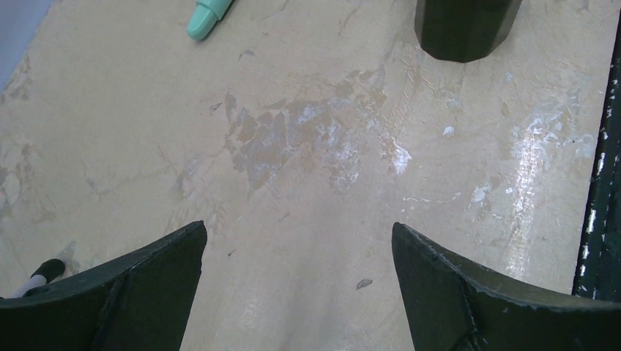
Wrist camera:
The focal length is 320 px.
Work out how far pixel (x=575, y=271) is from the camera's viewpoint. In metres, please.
Approx. 0.223 m.
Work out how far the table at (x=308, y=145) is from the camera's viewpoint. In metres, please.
Approx. 0.303 m.
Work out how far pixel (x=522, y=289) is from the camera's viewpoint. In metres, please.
Approx. 0.074 m.
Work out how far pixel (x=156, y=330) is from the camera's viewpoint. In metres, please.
Approx. 0.099 m.
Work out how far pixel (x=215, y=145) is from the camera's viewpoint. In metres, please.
Approx. 0.329 m.
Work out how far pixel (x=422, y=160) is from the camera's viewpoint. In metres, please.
Approx. 0.272 m.
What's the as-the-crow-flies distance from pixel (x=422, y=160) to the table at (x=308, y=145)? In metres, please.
Approx. 0.105 m.
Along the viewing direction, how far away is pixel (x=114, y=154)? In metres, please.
Approx. 0.362 m.
